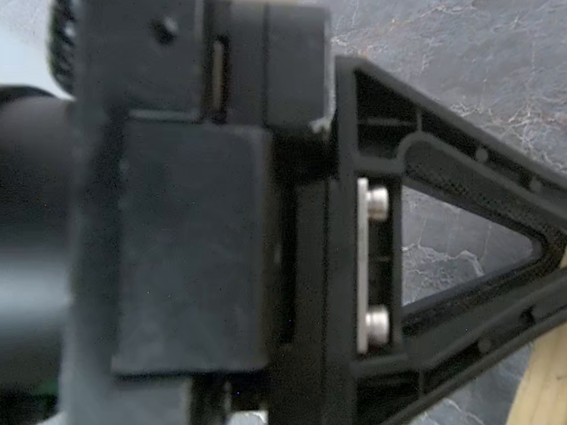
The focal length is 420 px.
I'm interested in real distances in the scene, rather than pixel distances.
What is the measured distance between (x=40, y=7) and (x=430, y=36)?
39.0 cm

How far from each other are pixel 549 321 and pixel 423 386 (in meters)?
0.032

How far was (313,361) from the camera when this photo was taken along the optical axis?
68mm

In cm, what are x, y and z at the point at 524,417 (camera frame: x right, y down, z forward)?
(6.0, 4.9, 9.3)

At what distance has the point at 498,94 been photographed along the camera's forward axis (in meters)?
0.148

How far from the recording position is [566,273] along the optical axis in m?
0.080

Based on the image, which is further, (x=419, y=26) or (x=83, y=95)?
(x=419, y=26)

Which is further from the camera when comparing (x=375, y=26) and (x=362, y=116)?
(x=375, y=26)

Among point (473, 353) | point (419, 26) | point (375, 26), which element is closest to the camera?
point (473, 353)

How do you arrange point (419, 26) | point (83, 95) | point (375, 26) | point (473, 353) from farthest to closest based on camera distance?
point (375, 26) → point (419, 26) → point (473, 353) → point (83, 95)

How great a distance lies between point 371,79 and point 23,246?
0.061 meters

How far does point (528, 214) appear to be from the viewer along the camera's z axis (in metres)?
0.084

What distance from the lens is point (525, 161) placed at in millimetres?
78

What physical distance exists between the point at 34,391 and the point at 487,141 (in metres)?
0.095

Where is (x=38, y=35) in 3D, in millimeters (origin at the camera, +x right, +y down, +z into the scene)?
(-209, -149, 457)

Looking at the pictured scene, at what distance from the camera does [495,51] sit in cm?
15.6

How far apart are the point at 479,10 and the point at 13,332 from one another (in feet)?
0.602

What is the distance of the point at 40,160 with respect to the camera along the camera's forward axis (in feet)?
0.266

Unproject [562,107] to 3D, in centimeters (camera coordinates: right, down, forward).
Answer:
(9.4, -3.4, 12.5)

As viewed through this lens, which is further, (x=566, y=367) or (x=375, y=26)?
(x=375, y=26)

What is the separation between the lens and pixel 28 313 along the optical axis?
7.9 centimetres

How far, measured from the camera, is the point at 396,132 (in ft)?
0.255

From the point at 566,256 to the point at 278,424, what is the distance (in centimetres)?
8.1
